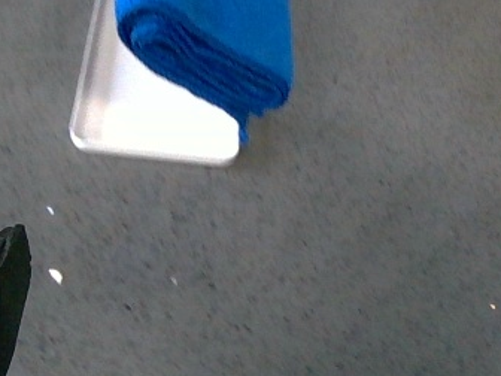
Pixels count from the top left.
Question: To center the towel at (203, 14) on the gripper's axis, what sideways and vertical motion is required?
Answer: left by 1.2 cm, then down by 2.2 cm

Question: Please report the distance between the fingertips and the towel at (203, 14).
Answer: roughly 18.5 cm

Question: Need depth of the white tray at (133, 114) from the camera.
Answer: roughly 39.9 cm

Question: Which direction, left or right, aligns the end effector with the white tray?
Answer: left

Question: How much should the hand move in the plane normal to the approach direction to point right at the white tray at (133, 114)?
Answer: left by 6.1 cm, then down by 12.2 cm

